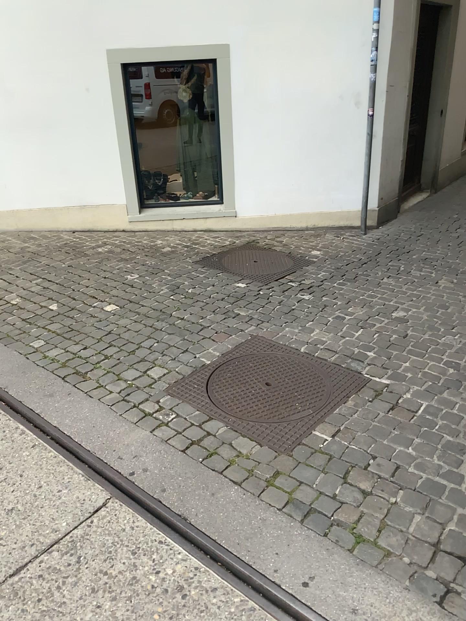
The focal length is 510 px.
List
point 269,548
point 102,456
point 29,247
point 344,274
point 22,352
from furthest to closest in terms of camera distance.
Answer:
point 29,247
point 344,274
point 22,352
point 102,456
point 269,548

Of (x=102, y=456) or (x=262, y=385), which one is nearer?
(x=102, y=456)

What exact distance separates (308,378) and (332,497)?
0.89 meters

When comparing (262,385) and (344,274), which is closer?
(262,385)

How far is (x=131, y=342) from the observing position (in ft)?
10.6

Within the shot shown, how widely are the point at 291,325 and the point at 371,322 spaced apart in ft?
1.79

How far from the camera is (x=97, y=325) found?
3.45 metres

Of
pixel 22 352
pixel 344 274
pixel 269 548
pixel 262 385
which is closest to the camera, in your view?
pixel 269 548

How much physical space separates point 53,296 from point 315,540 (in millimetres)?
2822

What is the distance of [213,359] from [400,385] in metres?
1.05

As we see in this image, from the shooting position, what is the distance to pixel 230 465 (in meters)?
2.19

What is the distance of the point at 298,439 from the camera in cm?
235

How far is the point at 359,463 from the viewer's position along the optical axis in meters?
2.17

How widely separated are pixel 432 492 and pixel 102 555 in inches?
49.7

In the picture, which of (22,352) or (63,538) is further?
(22,352)

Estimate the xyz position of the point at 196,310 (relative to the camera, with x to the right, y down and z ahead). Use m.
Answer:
(-0.25, 0.05, 3.66)

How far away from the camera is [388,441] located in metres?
2.29

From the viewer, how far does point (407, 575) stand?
1.68 m

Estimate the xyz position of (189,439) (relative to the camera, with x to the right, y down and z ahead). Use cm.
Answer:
(-20, 62, 235)

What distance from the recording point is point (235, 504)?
198 centimetres

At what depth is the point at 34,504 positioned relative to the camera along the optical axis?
2.03 m

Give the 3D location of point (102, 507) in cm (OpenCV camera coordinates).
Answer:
(-51, 79, 200)

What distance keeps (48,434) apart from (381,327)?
7.03ft
